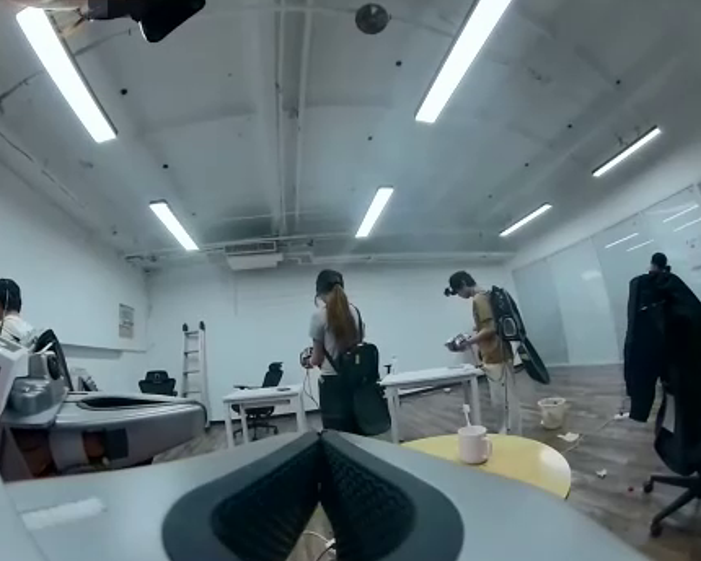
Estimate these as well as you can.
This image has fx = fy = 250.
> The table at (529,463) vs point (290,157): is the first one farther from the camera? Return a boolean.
false
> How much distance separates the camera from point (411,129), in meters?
2.948 m
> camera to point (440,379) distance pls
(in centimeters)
198.0 cm
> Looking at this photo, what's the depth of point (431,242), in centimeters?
507.7 cm
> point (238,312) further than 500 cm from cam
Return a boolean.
false
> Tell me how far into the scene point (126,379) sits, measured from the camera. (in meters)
2.841 m
